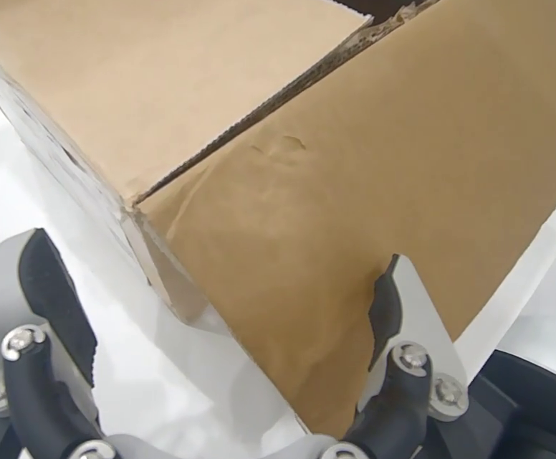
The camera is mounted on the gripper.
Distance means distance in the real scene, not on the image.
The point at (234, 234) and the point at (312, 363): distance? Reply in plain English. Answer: About 5.8 cm apart.
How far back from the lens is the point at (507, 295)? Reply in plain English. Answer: The camera is 28.9 cm from the point at (507, 295).
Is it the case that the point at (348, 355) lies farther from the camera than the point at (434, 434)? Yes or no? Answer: yes
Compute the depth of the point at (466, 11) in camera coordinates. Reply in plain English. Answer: The depth is 17.4 cm.
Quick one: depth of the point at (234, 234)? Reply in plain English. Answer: It's roughly 11.1 cm from the lens.
